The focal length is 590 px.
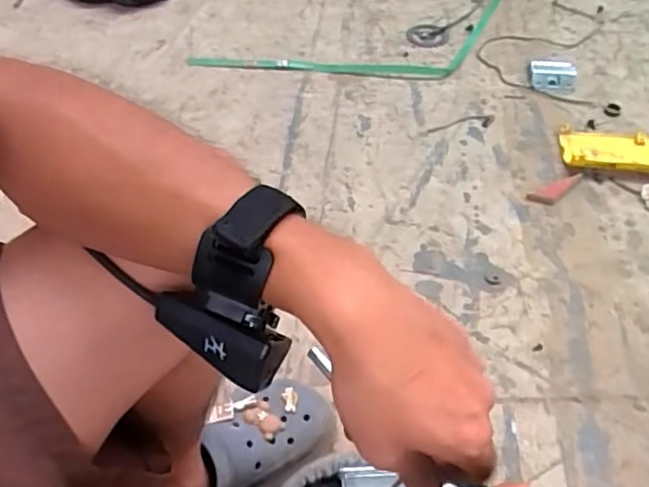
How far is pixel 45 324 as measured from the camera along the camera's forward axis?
33.6 centimetres

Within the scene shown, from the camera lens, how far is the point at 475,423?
0.939ft

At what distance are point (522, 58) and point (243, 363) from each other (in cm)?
104.4

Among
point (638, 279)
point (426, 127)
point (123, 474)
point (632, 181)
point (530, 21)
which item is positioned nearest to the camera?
point (123, 474)

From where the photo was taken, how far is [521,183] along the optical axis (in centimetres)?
95.4

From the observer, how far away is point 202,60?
45.43 inches

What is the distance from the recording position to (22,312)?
1.095 ft

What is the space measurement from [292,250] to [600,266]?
2.351ft

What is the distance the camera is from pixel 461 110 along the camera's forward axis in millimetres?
1065

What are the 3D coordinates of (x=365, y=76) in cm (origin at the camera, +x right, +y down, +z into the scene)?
(7.9, -32.3, 112.0)

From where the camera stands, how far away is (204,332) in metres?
0.307

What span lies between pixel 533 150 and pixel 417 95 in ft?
0.777

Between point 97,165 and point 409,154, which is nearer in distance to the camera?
point 97,165

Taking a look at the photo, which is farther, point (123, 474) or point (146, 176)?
point (123, 474)

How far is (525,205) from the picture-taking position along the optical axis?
924 mm

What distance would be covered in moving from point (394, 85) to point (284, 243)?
2.940 ft

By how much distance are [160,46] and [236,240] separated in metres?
1.057

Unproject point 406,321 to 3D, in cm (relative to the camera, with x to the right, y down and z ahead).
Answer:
(3.9, 3.6, 27.7)

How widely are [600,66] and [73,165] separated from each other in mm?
1121

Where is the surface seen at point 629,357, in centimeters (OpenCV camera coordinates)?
(39.3, 14.6, 76.5)

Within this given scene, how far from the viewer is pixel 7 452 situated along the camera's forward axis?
13.57 inches

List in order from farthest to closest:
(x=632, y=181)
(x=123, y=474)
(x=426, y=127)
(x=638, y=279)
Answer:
(x=426, y=127) > (x=632, y=181) > (x=638, y=279) > (x=123, y=474)
